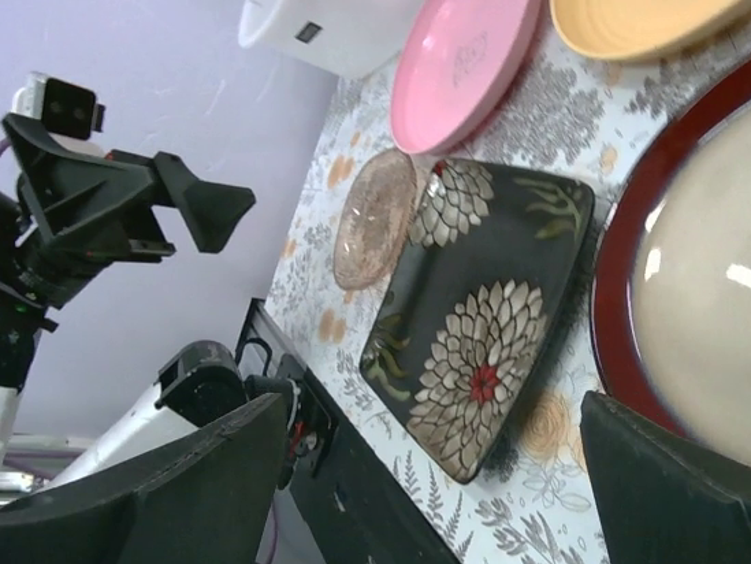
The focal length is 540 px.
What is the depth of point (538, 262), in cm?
33.4
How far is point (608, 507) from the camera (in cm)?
12.4
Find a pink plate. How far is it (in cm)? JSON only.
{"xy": [467, 47], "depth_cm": 48.4}
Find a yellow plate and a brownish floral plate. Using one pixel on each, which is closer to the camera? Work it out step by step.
Yellow plate: pixel (616, 30), depth: about 32.3 cm
Brownish floral plate: pixel (463, 329), depth: about 38.4 cm
Compare the depths: 32.3 < 38.4
Closer to the camera: yellow plate
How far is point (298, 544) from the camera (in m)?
0.551
